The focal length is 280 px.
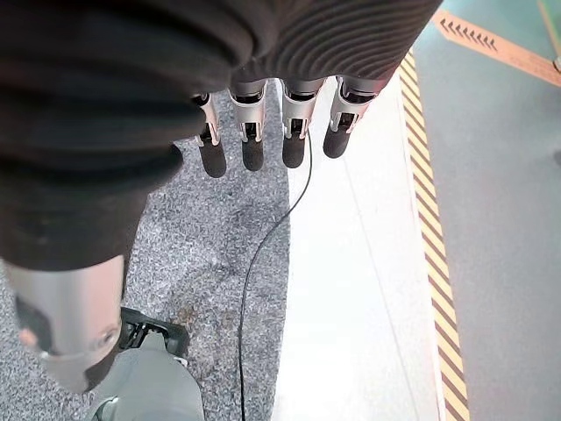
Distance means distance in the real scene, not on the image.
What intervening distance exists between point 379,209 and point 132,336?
662 mm

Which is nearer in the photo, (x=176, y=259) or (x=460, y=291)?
(x=176, y=259)

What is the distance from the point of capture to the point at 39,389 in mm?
448

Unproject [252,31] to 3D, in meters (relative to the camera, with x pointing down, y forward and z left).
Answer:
(-0.044, 0.063, 0.004)

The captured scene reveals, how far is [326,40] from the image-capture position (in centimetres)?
7.9

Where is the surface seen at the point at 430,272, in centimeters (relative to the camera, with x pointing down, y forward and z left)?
(13.6, 77.7, -44.9)

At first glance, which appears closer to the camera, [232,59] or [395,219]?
[232,59]

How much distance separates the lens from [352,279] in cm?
69.4

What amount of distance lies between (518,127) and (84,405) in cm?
159.9

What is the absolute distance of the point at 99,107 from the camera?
4.4cm

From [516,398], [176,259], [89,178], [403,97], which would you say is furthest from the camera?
[403,97]

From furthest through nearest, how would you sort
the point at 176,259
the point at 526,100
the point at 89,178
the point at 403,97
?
1. the point at 526,100
2. the point at 403,97
3. the point at 176,259
4. the point at 89,178

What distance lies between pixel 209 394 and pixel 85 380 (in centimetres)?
53.2

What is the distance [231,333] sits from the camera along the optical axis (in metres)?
0.57

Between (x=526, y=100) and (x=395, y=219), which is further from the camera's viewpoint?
(x=526, y=100)

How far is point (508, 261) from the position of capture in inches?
34.73

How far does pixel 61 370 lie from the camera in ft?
0.26

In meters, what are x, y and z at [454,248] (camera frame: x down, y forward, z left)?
(0.074, 0.829, -0.549)

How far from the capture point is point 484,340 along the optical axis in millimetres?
774

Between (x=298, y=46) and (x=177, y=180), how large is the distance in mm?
580

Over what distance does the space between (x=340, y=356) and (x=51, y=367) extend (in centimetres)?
65.7

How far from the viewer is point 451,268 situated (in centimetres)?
80.6

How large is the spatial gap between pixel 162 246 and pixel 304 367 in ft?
1.31
